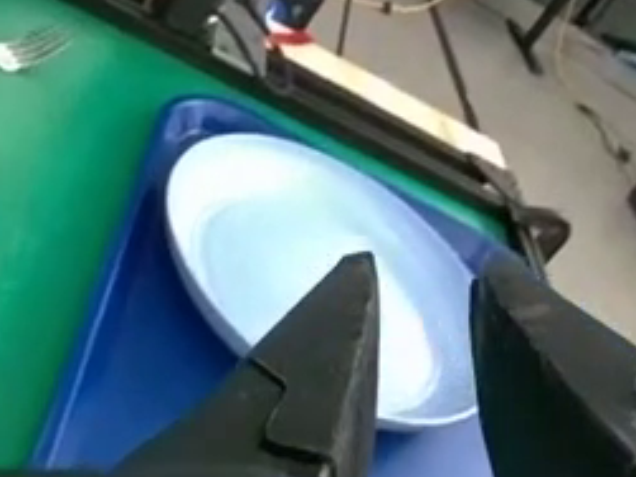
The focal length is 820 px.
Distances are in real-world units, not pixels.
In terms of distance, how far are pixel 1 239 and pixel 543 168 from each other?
3.28 m

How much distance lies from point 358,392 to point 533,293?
27mm

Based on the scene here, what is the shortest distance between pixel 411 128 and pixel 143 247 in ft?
1.32

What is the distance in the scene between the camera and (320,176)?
0.63 metres

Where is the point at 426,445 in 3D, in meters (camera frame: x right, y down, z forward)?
(0.068, 0.126, 0.518)

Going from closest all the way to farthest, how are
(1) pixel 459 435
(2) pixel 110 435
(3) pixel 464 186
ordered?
1. (2) pixel 110 435
2. (1) pixel 459 435
3. (3) pixel 464 186

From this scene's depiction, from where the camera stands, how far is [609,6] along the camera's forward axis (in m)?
5.08

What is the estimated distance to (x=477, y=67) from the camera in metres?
3.98

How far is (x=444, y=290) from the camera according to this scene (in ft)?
2.04

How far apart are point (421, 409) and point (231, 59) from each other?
1.176ft

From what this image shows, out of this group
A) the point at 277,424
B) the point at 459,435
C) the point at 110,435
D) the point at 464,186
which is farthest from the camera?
the point at 464,186

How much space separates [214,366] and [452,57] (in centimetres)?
366.6

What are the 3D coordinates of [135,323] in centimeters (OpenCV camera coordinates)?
(-9.8, 4.5, 46.2)

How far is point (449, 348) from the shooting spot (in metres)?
0.58

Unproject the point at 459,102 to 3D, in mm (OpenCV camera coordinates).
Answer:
(620, -591, 3537)

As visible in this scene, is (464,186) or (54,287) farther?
(464,186)

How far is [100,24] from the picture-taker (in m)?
0.66

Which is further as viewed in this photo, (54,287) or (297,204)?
(297,204)

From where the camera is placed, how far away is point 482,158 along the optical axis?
86.2cm

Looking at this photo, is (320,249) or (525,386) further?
(320,249)

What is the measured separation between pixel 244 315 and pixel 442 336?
15.8cm

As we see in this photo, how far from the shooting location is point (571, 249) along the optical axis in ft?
10.04

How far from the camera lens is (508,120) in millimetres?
3695
